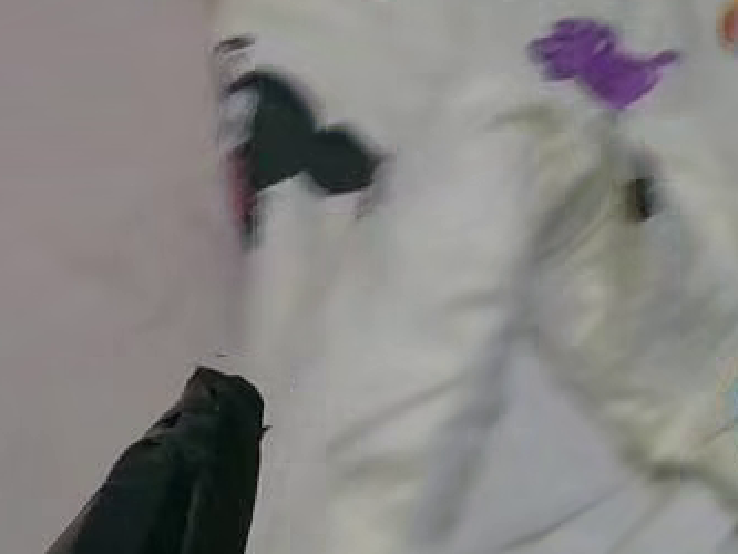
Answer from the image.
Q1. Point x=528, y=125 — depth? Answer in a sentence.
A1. The depth is 0.374 m.

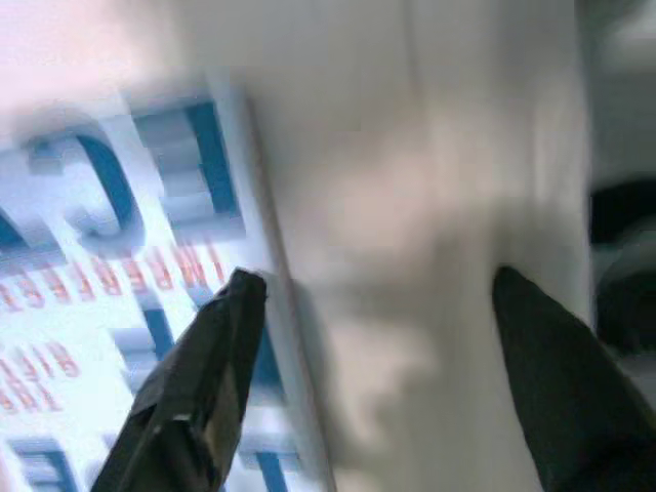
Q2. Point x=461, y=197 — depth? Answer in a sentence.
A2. The depth is 0.096 m.

